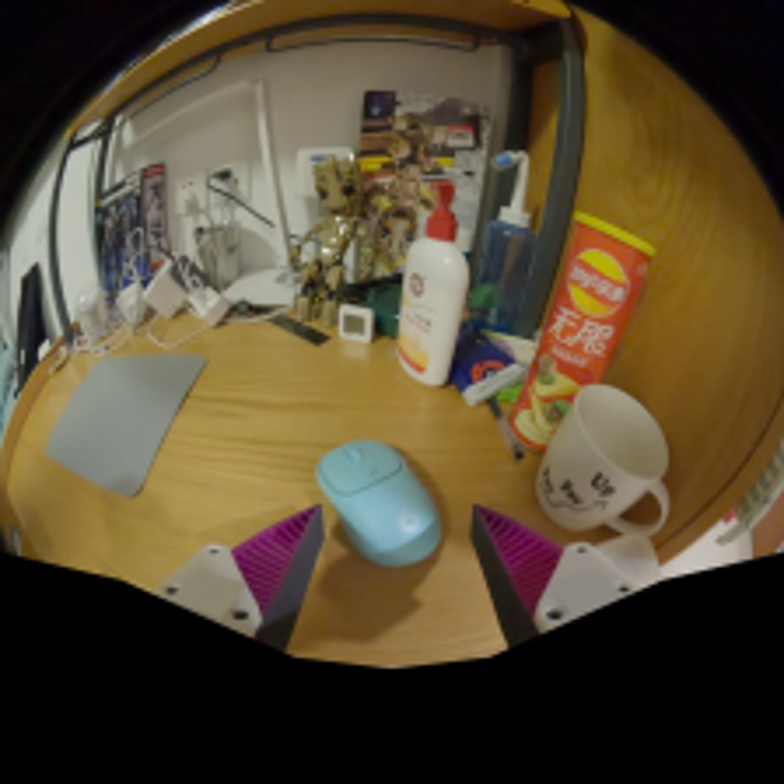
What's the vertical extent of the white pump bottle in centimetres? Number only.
16.6
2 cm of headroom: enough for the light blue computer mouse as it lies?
No
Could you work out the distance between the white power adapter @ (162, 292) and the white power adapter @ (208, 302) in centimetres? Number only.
11.8
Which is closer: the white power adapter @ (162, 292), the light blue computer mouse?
light blue computer mouse
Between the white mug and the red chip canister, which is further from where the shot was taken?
white mug
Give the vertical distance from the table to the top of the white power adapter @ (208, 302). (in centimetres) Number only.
4.7
